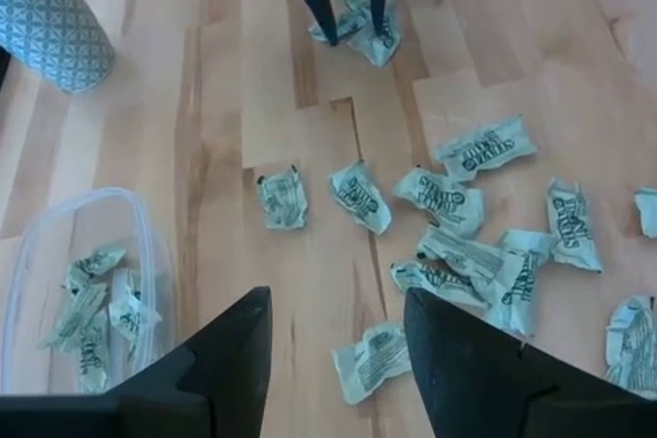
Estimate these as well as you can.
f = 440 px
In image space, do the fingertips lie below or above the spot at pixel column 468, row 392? Above
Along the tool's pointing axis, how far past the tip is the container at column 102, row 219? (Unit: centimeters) 22 cm
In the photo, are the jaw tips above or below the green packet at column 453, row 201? Below
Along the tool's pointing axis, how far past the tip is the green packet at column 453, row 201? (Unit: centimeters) 15 cm
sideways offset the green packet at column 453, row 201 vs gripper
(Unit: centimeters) Right: 8 cm
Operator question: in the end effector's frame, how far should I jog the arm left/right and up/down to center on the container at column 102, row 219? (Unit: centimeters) Left: 16 cm, down: 5 cm
